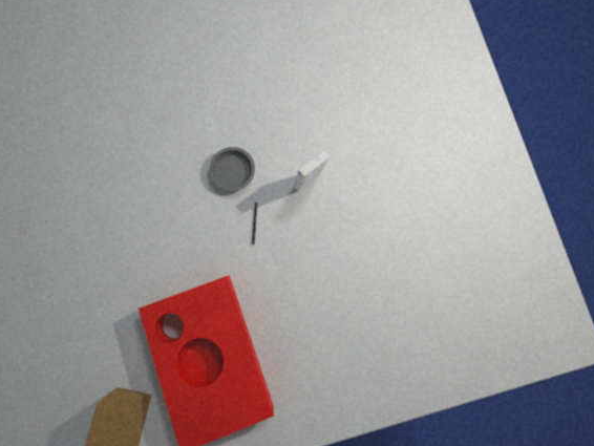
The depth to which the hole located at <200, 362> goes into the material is 21 mm.
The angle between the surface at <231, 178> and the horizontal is 0 deg.
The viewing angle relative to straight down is 8 deg.
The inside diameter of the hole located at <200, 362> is 53 mm.
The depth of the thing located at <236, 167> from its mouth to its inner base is 10 mm.
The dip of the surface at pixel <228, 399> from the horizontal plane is 0 deg.
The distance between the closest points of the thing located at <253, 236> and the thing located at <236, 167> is 23 mm.
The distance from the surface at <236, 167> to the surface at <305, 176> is 113 mm.
